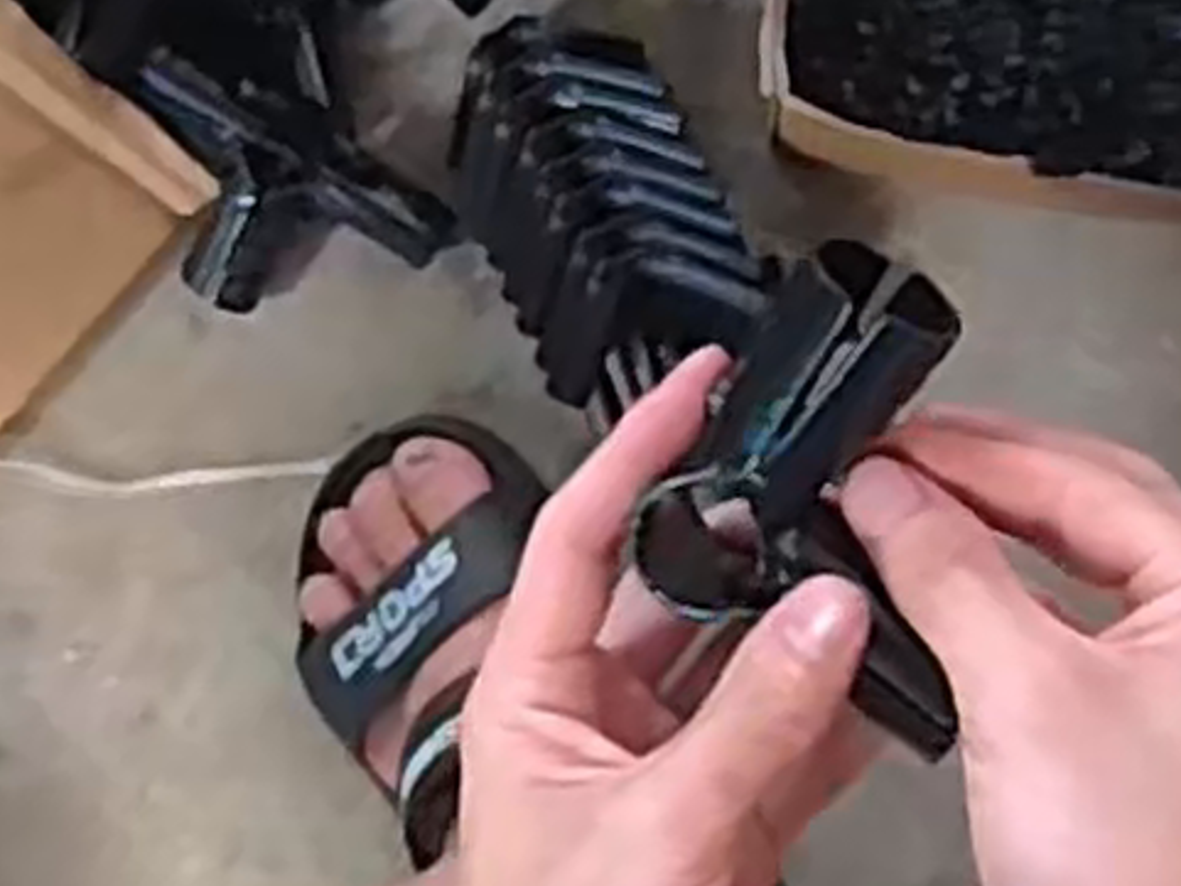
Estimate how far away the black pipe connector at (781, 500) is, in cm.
37.8
